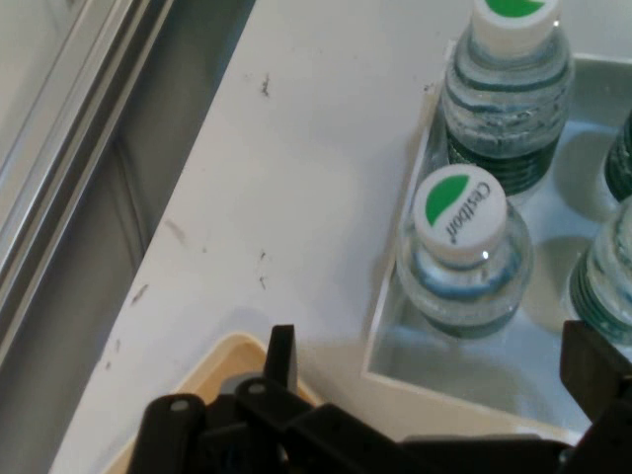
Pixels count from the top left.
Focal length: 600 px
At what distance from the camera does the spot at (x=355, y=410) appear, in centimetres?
38.8
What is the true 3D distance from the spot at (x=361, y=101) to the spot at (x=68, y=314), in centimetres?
46.9
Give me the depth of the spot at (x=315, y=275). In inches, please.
16.5
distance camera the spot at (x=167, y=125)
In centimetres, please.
78.8
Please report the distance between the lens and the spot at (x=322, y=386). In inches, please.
15.6
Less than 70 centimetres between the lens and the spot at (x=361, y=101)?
Yes.
